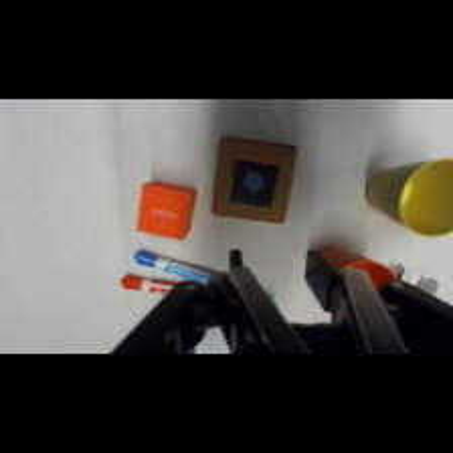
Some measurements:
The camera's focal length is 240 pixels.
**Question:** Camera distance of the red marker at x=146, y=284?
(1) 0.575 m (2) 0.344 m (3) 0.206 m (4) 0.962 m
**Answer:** (2) 0.344 m

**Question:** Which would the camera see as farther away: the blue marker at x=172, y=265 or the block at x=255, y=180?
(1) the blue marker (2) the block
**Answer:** (1) the blue marker

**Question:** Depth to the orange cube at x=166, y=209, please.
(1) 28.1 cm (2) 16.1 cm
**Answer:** (1) 28.1 cm

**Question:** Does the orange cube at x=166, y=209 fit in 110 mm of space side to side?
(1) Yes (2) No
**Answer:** (1) Yes

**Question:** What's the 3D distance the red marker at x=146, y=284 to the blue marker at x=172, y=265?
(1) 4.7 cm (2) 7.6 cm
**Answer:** (1) 4.7 cm

